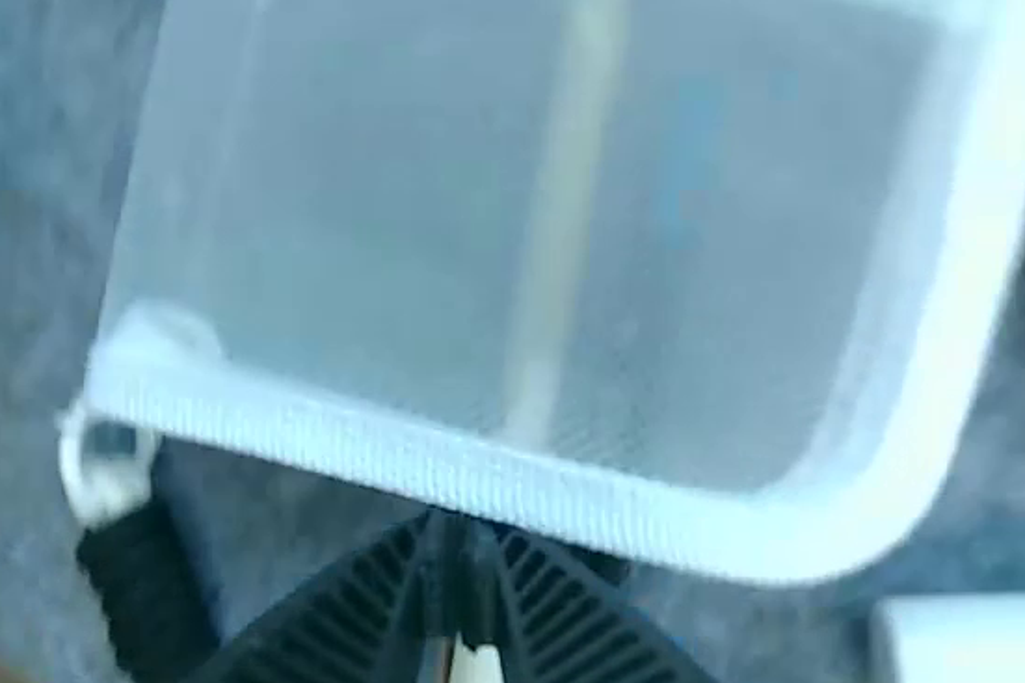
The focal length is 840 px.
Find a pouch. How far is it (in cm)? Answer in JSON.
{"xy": [557, 237], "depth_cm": 14.6}
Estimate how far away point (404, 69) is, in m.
0.150
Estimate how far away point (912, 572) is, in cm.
13.7
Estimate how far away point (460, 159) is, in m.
0.149
